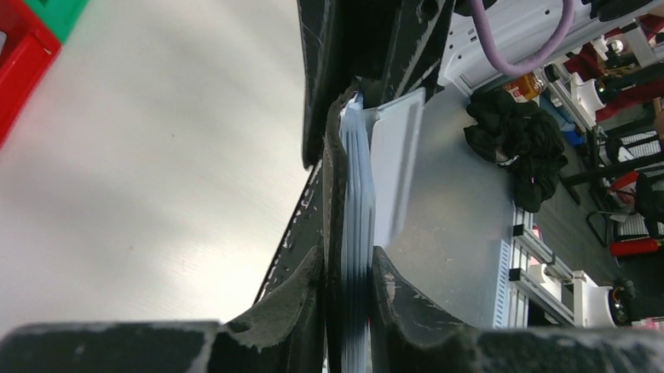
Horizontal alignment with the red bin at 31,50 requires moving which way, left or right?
left
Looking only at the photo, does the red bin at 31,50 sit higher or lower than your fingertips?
higher
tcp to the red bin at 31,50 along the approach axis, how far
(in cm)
22.8
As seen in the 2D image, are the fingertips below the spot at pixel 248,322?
no
